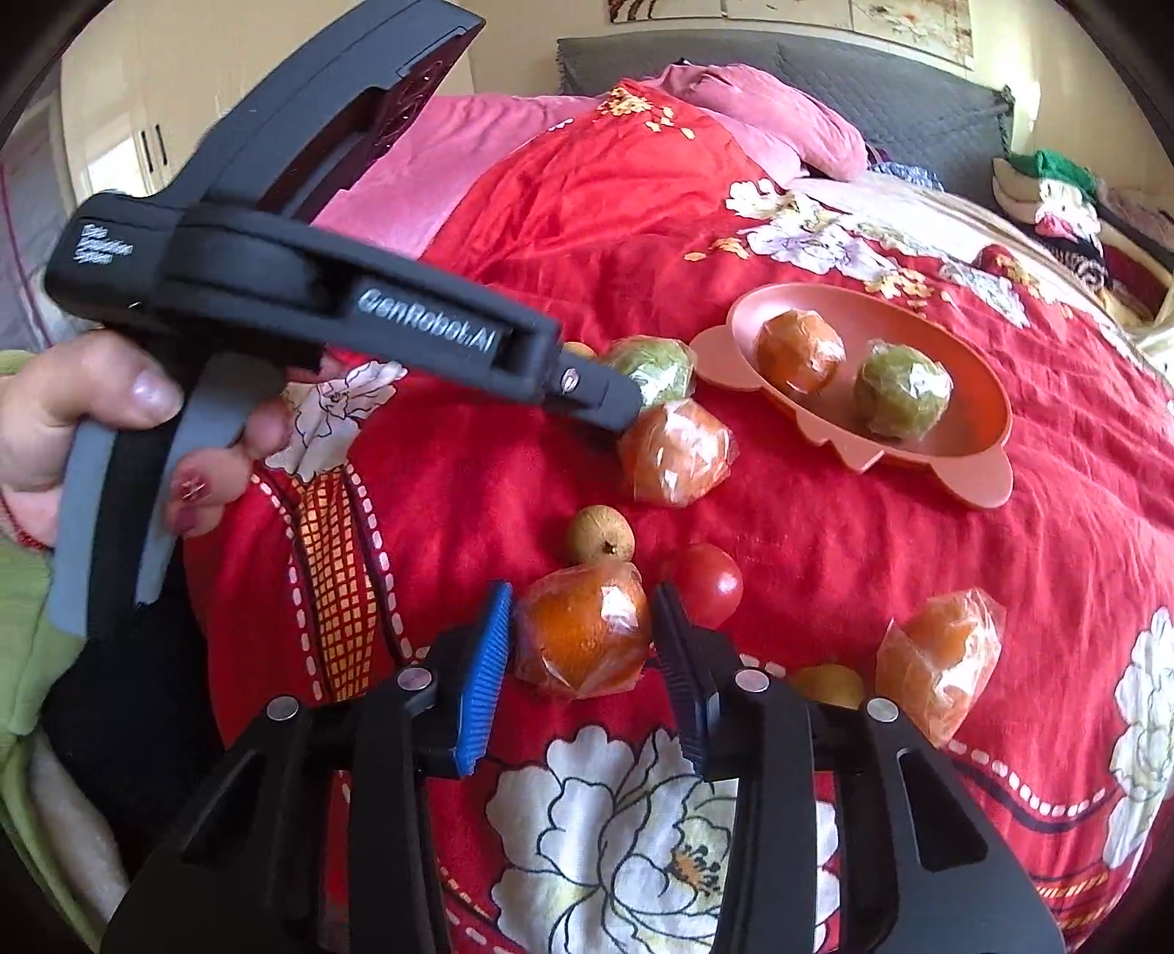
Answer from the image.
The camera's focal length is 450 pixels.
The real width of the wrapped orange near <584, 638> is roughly 3.3 cm.
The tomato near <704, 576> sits 12.5 cm from the camera.
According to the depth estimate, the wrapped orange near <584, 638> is 10.1 cm from the camera.
